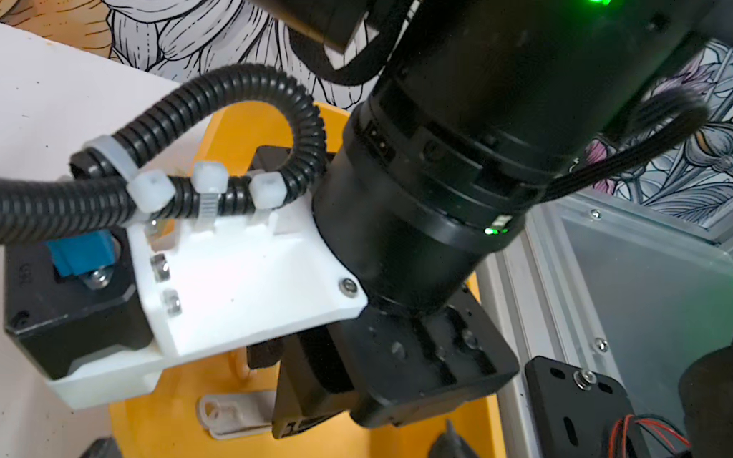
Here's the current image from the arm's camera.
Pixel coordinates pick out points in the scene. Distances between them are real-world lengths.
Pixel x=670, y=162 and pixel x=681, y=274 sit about 0.100 m from each other.
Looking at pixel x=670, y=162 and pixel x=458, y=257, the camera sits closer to pixel x=458, y=257.
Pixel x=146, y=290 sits 0.113 m from the camera.
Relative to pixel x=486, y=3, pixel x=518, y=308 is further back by 0.281 m.
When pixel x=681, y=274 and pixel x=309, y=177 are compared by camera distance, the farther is pixel x=681, y=274.
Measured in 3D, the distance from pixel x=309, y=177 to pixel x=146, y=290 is 0.052 m.
